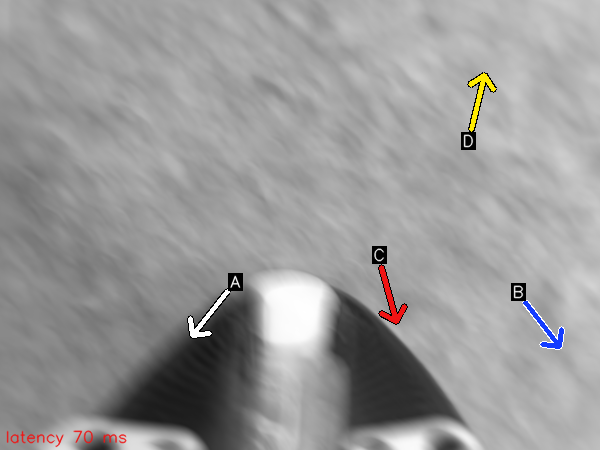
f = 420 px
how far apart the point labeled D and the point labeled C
~0.072m.
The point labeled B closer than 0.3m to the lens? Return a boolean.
True
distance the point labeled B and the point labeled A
~0.107m.
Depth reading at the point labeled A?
~0.101m.
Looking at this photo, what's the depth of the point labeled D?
~0.107m.
